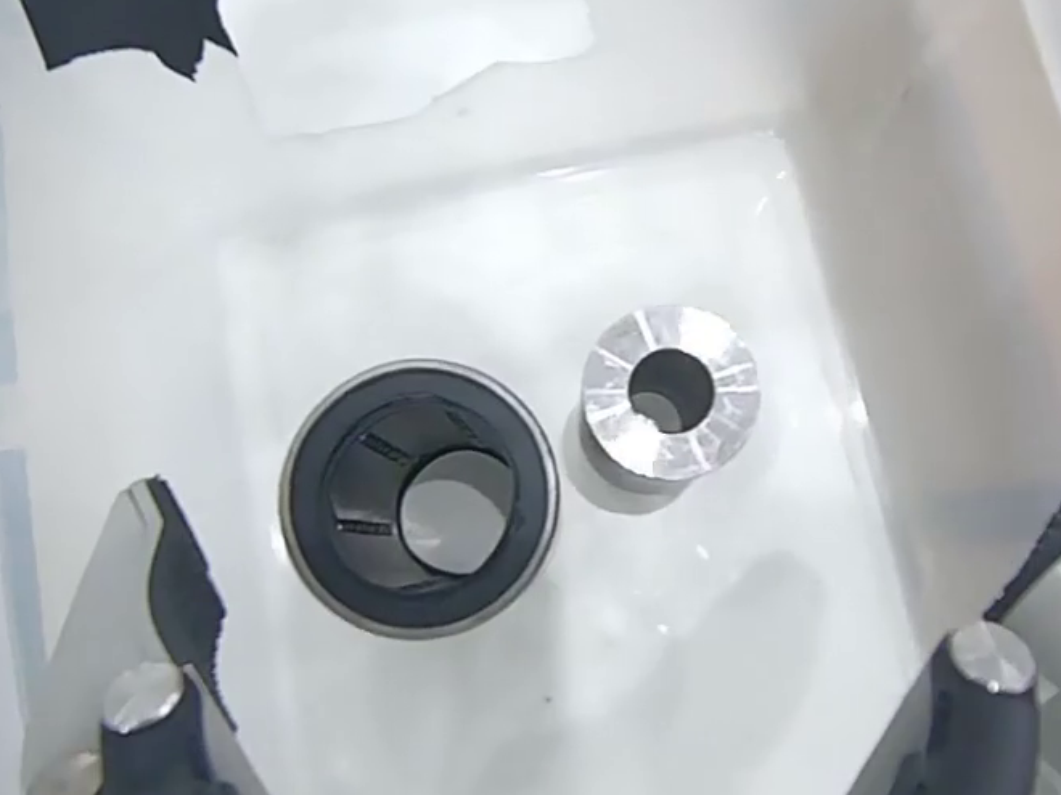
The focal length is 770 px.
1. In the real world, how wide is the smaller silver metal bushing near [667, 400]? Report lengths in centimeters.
Somewhere near 3.8 centimeters.
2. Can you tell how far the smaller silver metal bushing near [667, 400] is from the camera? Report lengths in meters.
It's 0.174 meters away.
